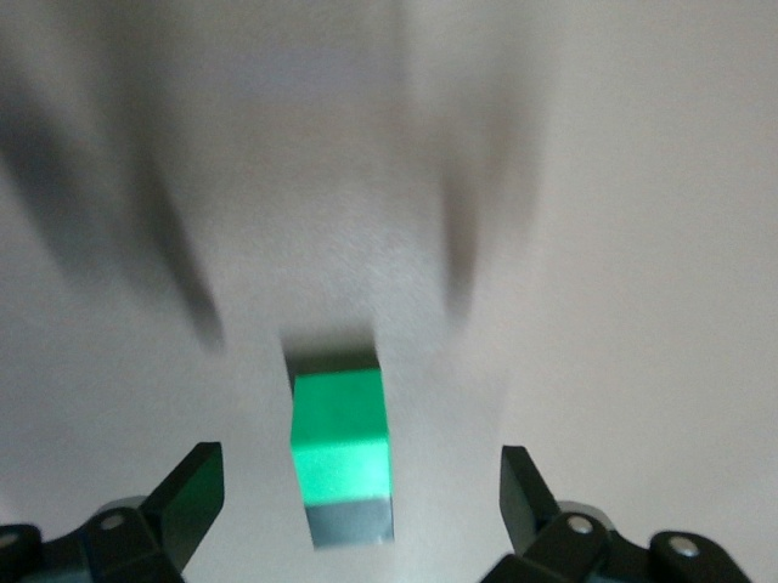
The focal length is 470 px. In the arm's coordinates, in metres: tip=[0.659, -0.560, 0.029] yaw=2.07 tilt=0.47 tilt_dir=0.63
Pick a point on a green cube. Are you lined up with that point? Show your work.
Green cube: at (340, 440)
Where the gripper would land: (363, 474)
Offset right in the picture ≈ -0.005 m
Offset up in the picture ≈ 0.024 m
Picture right, in the arm's axes = (cos(yaw), sin(yaw)) = (cos(2.07), sin(2.07)) = (-0.479, 0.878)
Picture up, in the arm's axes = (-sin(yaw), cos(yaw)) = (-0.878, -0.479)
Move = offset right · picture right + offset up · picture up = -0.005 · (-0.479, 0.878) + 0.024 · (-0.878, -0.479) = (-0.019, -0.016) m
New position = tip + move = (0.659, -0.560) + (-0.019, -0.016) = (0.640, -0.576) m
Length of the move = √((-0.019)² + (-0.016)²) = 0.025 m
Lined up (within 0.02 m)? 0.025 ≥ 0.02, so no
